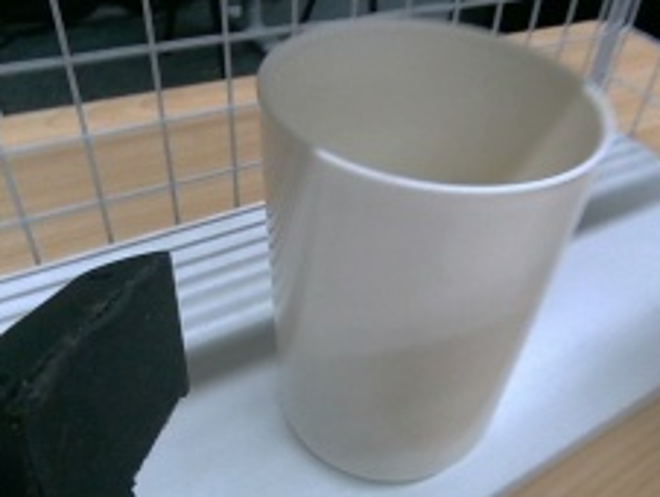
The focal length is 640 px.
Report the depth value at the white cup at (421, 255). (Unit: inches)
About 4.4 inches.

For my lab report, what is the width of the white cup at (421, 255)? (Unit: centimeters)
About 6.2 centimeters.

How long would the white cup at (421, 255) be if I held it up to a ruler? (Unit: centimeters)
About 11.1 centimeters.

